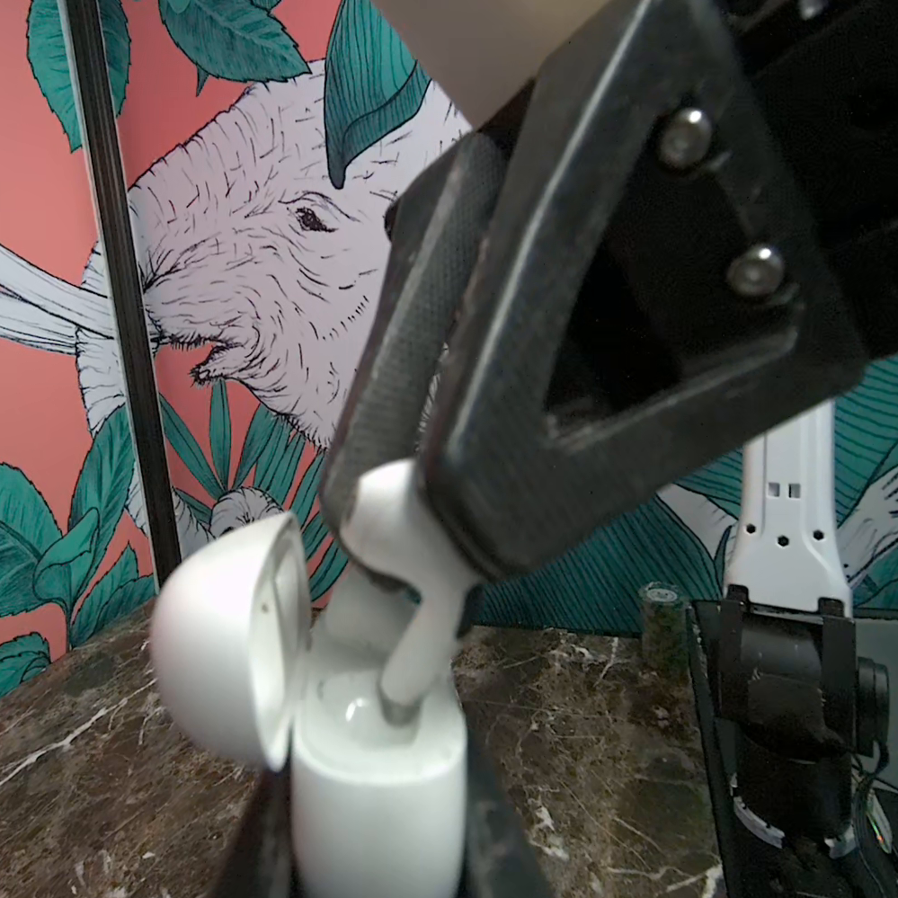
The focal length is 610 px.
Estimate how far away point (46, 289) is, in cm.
84.0
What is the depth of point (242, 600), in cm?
7.8
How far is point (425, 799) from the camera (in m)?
0.06
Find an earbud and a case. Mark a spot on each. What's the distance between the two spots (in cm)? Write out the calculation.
Earbud: pixel (392, 520), depth ≈ 6.3 cm
Case: pixel (377, 820), depth ≈ 6.2 cm
Offset across the image ≈ 2.8 cm
Depth offset = 6.3 - 6.2 = 0.1 cm
Total distance = √(offset across the image² + depth offset²) = √(2.8² + 0.1²) = 2.8 cm
